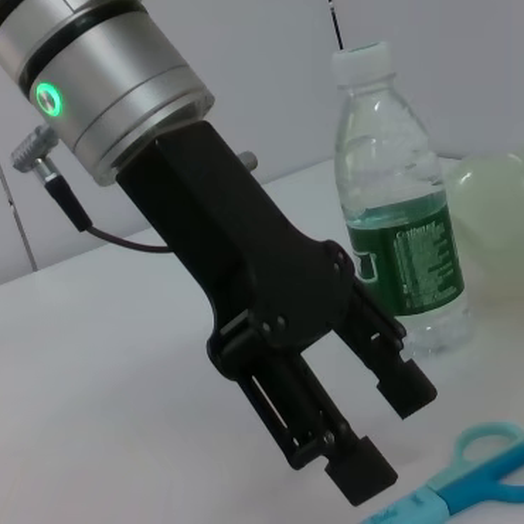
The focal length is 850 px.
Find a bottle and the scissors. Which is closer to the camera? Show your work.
Bottle: at (390, 180), depth ≈ 46.5 cm
Scissors: at (468, 482), depth ≈ 36.0 cm
Depths: 36.0 < 46.5
Answer: scissors
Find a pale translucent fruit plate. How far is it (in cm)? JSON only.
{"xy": [503, 197], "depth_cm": 64.2}
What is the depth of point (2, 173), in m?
0.850
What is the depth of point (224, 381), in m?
0.522
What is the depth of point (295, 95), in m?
0.985
